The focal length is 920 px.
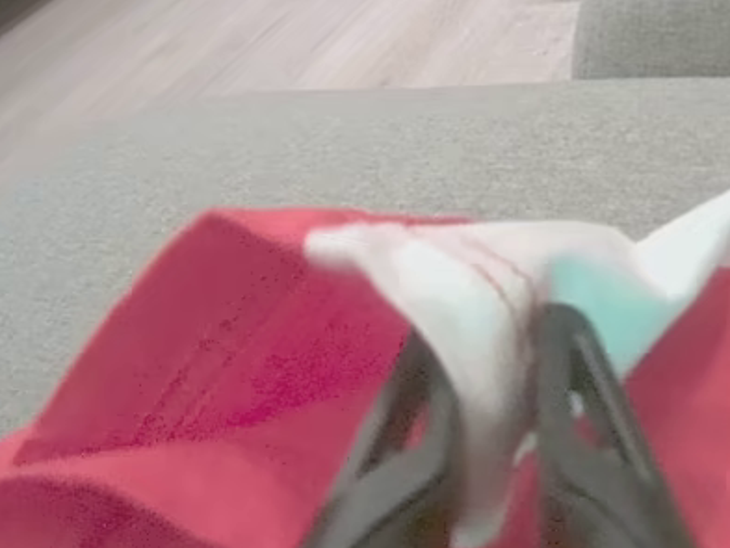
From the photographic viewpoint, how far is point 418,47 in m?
1.27

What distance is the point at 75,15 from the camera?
2.06 m

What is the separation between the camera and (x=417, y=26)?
1332 millimetres

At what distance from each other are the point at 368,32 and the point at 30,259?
3.540ft

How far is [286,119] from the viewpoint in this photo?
39.9 centimetres

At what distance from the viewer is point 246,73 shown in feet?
4.74

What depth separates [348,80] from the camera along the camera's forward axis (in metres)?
1.28

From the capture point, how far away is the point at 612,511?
0.07 meters

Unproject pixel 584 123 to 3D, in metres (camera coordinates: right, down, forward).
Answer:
(0.072, -0.050, 0.295)

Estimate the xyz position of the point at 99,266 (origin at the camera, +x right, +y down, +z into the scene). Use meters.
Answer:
(-0.092, -0.003, 0.339)

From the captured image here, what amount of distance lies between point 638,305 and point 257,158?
265 mm

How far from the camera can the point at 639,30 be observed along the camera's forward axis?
0.45m

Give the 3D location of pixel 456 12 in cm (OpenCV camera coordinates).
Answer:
(13.2, -37.7, 131.0)

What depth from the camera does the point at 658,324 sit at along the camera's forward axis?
0.12m
